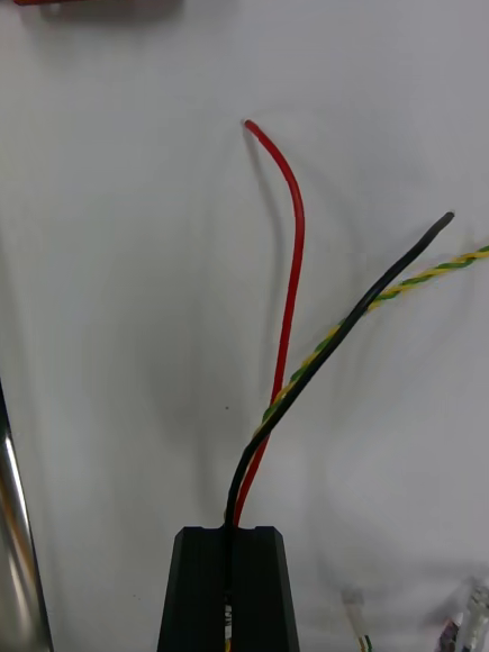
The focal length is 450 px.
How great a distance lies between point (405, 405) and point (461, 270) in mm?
36

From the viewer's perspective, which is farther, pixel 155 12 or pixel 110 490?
pixel 110 490

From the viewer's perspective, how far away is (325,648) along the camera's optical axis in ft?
0.449

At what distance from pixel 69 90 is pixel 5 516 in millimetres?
118

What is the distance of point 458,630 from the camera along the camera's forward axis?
12.8cm

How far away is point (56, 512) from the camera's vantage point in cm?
13.3

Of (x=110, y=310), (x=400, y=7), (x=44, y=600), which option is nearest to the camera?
(x=400, y=7)

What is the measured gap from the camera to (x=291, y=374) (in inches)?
4.50

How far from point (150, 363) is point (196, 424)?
0.82 inches

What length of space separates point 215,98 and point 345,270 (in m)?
0.049

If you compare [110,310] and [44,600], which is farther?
[44,600]

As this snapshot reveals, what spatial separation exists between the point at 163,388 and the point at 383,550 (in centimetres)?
7.7

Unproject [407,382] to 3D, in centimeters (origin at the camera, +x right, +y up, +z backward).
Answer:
(4.1, -1.4, -11.2)

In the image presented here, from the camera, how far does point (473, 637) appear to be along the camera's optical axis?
129 millimetres

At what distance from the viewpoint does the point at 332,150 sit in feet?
0.325

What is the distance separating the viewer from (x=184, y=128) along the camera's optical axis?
100 mm

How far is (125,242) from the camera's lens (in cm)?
10.9

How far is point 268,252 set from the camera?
10.6 cm

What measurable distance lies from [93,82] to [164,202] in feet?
0.102

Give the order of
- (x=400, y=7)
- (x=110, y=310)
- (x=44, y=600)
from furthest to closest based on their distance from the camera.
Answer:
(x=44, y=600) → (x=110, y=310) → (x=400, y=7)

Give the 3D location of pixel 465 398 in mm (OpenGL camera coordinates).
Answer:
(55, -18, -112)

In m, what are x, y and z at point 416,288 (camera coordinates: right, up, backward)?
(0.040, 0.009, -0.106)
